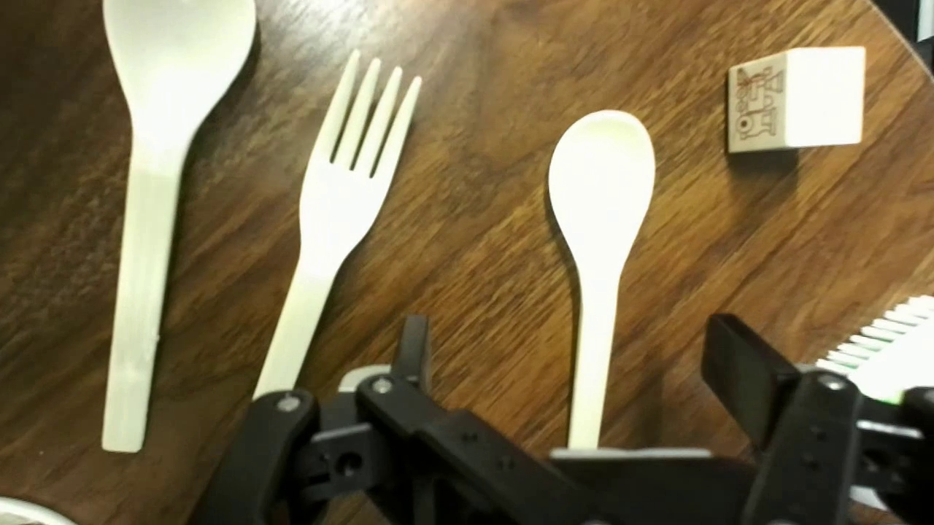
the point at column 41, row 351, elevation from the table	0.0 cm
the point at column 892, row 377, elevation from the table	2.1 cm
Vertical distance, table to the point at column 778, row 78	2.4 cm
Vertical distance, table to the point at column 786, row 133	2.7 cm
